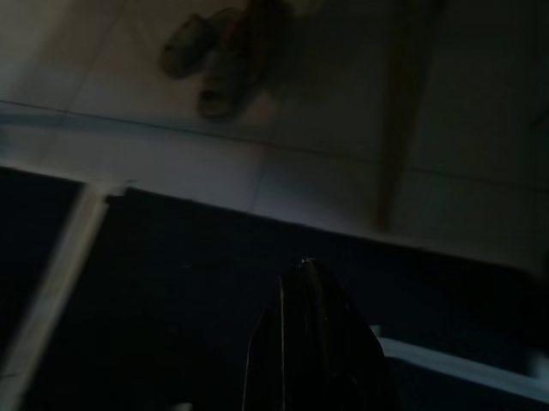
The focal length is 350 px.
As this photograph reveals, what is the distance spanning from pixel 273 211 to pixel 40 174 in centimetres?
57.3

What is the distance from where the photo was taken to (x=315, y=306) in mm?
81

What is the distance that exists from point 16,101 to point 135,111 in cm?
33.9

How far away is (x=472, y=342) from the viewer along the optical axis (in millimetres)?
597

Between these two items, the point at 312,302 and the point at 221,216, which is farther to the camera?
the point at 221,216

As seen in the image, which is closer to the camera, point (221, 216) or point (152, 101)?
point (221, 216)

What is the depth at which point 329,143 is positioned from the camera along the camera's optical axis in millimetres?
816

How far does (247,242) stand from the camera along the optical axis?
28.16 inches

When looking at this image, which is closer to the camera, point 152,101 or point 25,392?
point 25,392

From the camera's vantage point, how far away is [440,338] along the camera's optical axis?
603mm

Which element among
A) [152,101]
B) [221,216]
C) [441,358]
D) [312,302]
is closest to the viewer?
[312,302]

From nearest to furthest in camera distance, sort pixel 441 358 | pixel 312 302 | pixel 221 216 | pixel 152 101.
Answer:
pixel 312 302 < pixel 441 358 < pixel 221 216 < pixel 152 101

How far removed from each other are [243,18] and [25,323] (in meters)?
0.82

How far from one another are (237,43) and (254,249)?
507 millimetres

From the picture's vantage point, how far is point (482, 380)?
22.55 inches

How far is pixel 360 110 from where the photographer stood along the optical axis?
2.746ft

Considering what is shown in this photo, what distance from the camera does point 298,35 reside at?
923 millimetres

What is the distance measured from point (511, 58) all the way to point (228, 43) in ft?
2.29

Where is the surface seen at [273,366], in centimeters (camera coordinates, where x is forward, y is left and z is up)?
(7.0, 0.0, -3.3)

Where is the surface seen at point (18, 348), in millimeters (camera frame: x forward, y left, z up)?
(670, 495, -284)

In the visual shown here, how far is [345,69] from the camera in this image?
0.87 meters

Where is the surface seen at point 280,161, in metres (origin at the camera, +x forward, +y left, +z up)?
(0.803, -0.012, 0.093)

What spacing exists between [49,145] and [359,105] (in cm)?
77.3
